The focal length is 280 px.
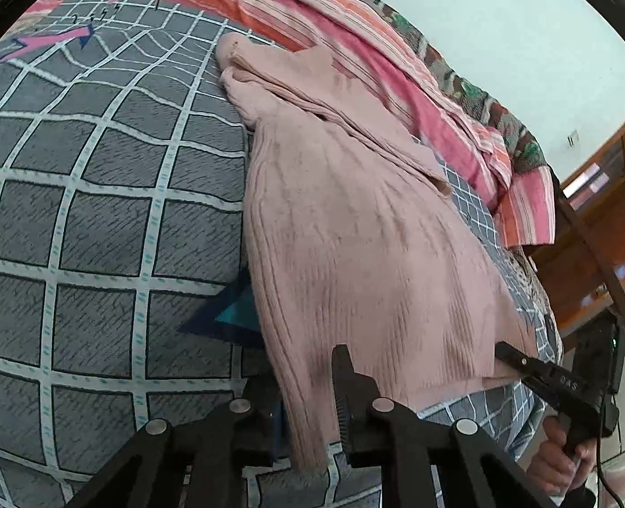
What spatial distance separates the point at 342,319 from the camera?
124 mm

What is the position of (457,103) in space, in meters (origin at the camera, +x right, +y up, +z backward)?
(0.394, 0.427, -0.605)

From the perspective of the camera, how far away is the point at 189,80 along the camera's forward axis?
168 mm

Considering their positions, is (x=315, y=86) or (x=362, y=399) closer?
(x=362, y=399)

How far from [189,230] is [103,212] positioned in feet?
0.128

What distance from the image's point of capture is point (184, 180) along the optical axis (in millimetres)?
111

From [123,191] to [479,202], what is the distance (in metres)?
0.698

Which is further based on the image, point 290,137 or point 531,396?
point 531,396

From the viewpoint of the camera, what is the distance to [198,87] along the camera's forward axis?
0.168 m

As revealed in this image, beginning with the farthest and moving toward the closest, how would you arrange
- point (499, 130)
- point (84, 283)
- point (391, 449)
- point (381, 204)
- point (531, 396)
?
point (499, 130), point (531, 396), point (381, 204), point (84, 283), point (391, 449)

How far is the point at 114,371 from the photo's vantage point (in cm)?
7.3

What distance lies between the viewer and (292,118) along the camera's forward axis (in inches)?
7.90

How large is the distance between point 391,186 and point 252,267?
16.3 cm

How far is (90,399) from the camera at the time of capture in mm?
63

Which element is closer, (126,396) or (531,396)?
(126,396)

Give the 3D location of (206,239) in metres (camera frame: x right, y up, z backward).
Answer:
(-0.043, 0.007, -0.107)

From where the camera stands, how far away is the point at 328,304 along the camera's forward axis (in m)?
0.122

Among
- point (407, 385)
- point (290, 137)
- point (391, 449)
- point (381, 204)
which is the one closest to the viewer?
point (391, 449)

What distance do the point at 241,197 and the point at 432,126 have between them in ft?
1.838

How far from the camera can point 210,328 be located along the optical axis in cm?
10.1

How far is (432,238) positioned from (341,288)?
0.413 ft

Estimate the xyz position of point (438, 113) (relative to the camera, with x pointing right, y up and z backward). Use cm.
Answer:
(27.6, 32.0, -51.3)
